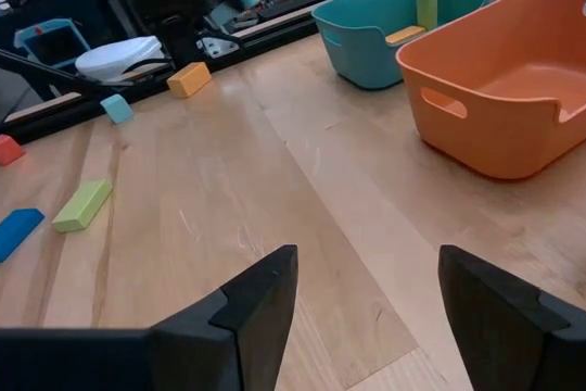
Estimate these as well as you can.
In this wrist-cam shot, is the orange bin seen at (526, 74) on the left or the right side of the fingers? Reply in plain English.

Right, as far as I can tell.

Give the lateral move that would center the gripper on the block seen at (76, 215). [millimetres] Reply in plain English.

Roughly 263 mm to the left.

how much further does the gripper need to advance to be level with the block seen at (76, 215)
[millimetres] Reply in plain English.

Close to 216 mm.

